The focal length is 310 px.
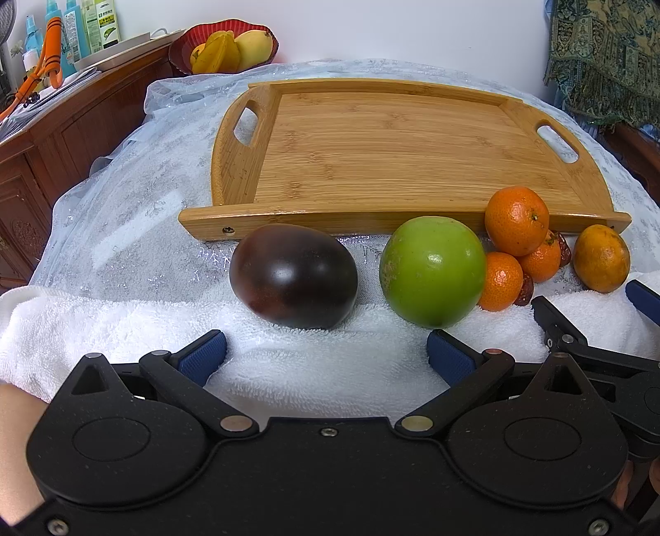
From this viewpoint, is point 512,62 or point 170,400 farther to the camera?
point 512,62

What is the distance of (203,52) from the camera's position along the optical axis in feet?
1.353

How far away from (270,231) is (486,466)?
12.4 centimetres

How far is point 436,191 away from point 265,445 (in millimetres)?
213

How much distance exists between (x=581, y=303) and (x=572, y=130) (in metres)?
0.437

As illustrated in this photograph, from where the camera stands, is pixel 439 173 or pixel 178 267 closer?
pixel 178 267

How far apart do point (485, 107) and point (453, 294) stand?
336mm

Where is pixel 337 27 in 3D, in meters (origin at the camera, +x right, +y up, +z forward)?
(0.021, 0.542, 0.567)

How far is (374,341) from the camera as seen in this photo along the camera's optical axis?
0.150 metres

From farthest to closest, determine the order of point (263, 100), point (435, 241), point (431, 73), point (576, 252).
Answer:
1. point (431, 73)
2. point (263, 100)
3. point (576, 252)
4. point (435, 241)

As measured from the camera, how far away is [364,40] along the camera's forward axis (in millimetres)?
591

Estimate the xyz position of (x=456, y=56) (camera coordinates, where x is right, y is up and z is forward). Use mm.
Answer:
(322, 509, 600)

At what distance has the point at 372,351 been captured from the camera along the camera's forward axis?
145 mm

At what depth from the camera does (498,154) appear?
0.262 meters

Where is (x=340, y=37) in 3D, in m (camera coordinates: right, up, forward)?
(0.028, 0.523, 0.587)

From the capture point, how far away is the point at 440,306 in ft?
0.471

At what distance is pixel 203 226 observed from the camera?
0.186 m

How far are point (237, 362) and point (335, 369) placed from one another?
0.048m

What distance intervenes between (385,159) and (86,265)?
27.0cm

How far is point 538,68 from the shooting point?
576 millimetres

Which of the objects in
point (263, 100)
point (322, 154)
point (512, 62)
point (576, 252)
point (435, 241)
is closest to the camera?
point (435, 241)

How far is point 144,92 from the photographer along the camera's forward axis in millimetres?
419
